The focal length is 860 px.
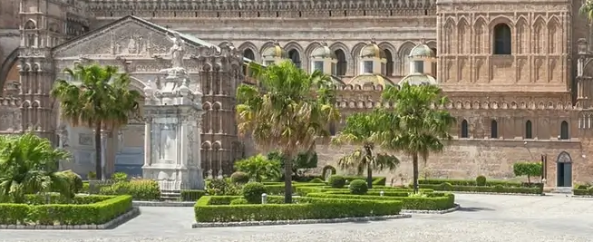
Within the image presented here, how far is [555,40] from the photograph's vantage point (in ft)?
190

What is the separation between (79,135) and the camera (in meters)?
61.9

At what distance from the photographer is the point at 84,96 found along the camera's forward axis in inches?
1661

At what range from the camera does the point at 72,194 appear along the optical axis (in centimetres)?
2824

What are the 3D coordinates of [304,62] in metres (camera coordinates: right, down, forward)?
(0.64, -4.58, 68.27)

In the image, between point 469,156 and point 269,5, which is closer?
point 469,156

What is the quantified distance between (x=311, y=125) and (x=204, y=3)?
135 ft

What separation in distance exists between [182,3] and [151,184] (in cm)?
3655

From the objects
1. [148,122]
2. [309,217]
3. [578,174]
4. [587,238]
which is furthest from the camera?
[578,174]

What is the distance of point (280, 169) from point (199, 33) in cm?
2800

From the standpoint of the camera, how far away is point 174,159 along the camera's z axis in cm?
3867

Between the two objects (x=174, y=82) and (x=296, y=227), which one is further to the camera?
(x=174, y=82)

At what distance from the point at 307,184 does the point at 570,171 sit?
19.7m

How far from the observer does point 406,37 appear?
66293 mm

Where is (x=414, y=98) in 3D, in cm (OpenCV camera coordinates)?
(538, -102, 3896)

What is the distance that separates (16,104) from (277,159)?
24.2 meters

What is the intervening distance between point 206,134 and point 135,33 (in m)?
9.60

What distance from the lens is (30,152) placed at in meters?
27.7

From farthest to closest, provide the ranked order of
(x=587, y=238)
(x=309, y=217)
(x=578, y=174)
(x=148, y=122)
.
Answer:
(x=578, y=174) > (x=148, y=122) > (x=309, y=217) > (x=587, y=238)

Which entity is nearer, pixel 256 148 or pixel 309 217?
pixel 309 217

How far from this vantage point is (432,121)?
39.0m

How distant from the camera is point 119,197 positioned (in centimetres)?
2975

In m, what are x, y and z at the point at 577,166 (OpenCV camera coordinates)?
(17.56, 2.87, 52.86)
